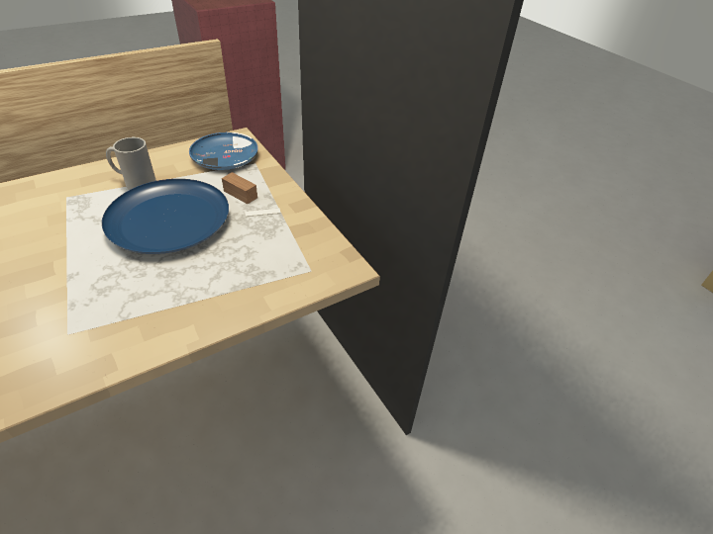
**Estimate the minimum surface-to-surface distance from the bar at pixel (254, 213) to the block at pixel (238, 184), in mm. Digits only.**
32

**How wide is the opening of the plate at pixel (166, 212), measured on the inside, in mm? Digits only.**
266

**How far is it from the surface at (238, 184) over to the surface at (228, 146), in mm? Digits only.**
247

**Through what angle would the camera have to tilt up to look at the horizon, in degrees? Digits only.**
44

